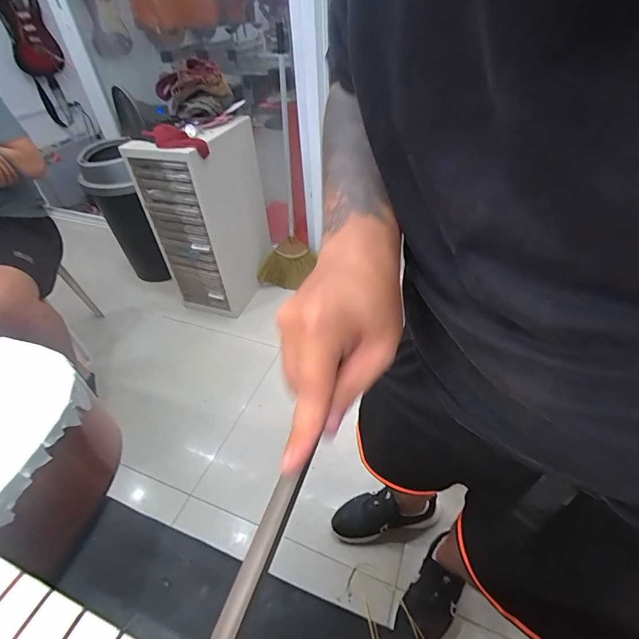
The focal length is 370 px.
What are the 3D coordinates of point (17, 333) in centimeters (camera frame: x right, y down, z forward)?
(-82.9, 3.7, 100.3)

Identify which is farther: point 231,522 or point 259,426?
point 259,426

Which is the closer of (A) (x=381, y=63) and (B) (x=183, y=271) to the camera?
(A) (x=381, y=63)

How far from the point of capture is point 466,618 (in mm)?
866

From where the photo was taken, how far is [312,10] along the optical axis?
43.81 inches

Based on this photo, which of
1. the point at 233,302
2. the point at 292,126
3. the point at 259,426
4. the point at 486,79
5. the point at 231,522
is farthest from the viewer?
the point at 233,302

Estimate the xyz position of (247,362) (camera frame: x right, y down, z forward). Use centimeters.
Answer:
(-31.1, 18.9, 158.4)

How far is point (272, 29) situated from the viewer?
166.6 centimetres

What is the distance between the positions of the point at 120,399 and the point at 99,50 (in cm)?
208.4

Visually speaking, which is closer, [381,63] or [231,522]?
[381,63]

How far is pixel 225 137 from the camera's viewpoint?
132.8 centimetres

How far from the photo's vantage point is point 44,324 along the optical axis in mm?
1066

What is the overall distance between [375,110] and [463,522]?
57.2 cm

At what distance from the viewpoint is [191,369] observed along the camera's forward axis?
61.31 inches

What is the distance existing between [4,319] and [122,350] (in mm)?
649

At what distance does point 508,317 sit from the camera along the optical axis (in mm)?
201

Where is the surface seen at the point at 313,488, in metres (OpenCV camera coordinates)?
(-0.017, 0.480, 1.037)

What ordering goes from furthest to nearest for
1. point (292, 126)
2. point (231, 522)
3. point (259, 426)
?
point (292, 126) → point (259, 426) → point (231, 522)

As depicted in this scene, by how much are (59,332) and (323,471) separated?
888 mm

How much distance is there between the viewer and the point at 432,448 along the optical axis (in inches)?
18.63

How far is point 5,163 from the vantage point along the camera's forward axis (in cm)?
106.5

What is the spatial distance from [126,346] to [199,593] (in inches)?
60.79

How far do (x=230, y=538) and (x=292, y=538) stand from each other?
17.4cm
